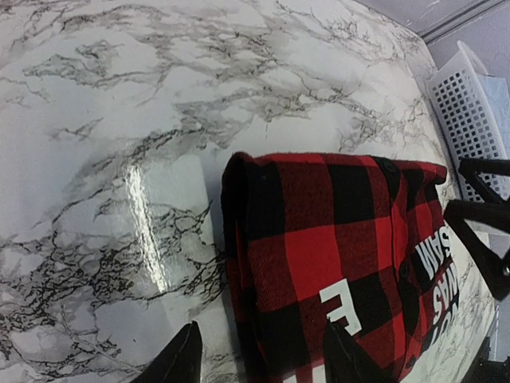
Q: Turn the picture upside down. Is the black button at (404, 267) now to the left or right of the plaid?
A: left
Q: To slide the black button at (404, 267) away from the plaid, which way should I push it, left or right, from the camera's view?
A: right
